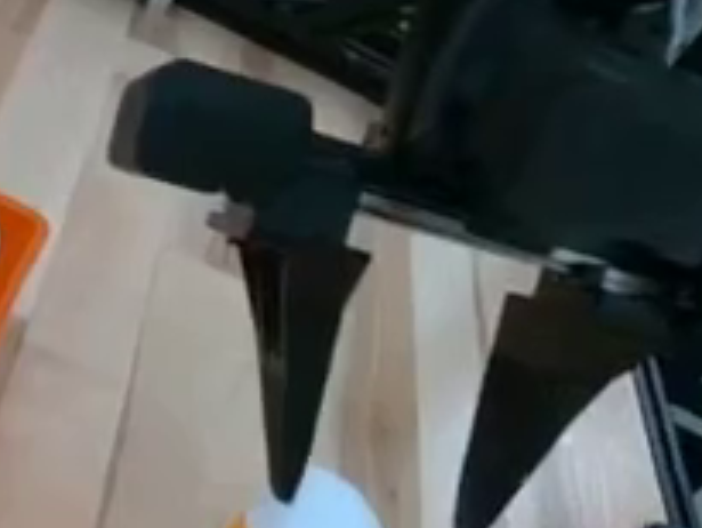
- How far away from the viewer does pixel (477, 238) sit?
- 29.7 cm
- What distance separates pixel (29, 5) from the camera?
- 58.0 cm
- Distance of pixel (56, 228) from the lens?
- 46.7 cm
